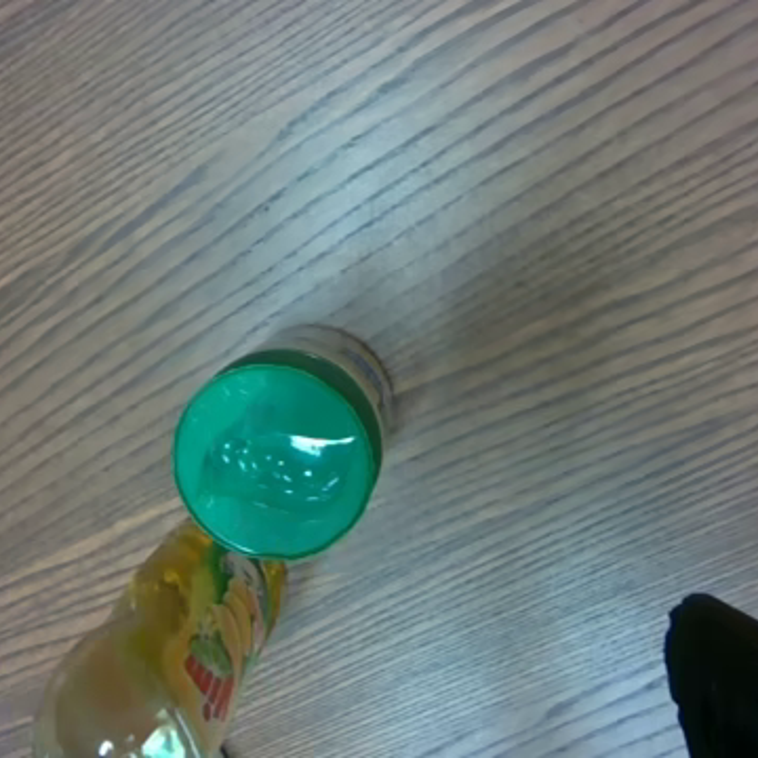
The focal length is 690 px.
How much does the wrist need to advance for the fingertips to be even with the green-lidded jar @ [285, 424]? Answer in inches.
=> approx. 4.4 in
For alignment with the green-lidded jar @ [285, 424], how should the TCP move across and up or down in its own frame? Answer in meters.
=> left: 0.018 m / down: 0.029 m
